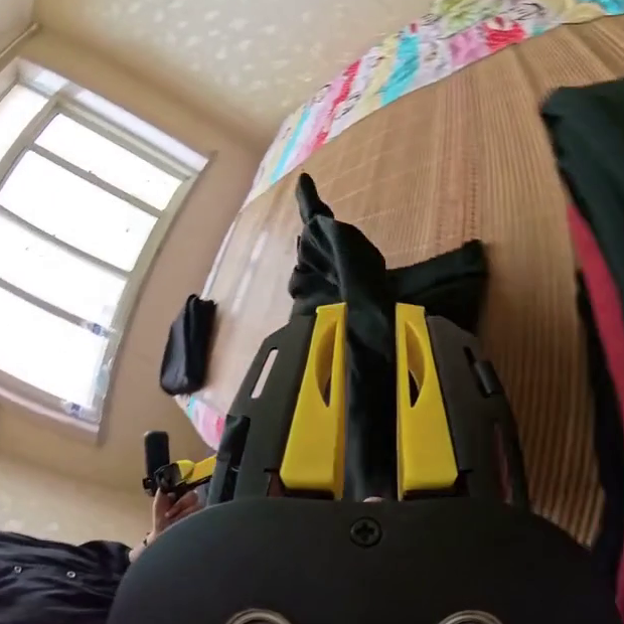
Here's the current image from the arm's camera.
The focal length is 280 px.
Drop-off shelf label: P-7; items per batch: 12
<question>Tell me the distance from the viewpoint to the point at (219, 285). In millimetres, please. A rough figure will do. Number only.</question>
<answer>1355</answer>
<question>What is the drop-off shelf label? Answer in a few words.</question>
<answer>P-7</answer>
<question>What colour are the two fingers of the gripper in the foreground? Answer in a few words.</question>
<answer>Yellow</answer>
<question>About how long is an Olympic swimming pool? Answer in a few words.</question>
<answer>50 metres</answer>
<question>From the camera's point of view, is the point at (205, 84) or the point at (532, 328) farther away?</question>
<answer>point at (205, 84)</answer>
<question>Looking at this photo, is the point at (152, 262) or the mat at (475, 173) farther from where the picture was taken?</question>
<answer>point at (152, 262)</answer>
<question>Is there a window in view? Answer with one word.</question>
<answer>Yes</answer>
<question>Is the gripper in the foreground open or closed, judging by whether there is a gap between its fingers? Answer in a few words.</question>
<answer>Open</answer>
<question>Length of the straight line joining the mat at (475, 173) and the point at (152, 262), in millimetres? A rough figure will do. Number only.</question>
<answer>2063</answer>
